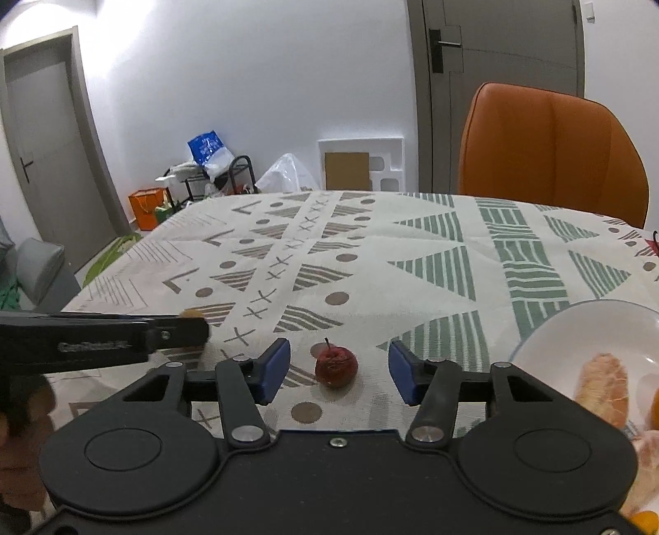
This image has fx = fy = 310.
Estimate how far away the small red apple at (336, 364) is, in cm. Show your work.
True size ≈ 2.6 cm
Edges: (327, 386), (344, 347)
Apparent size = √((344 - 327)² + (386 - 347)²) = 43 px
Depth = focal length · true size / apparent size = 310 · 2.6 / 43 = 18.7 cm
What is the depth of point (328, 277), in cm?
25.8
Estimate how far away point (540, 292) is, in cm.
21.4
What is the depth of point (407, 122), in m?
1.39
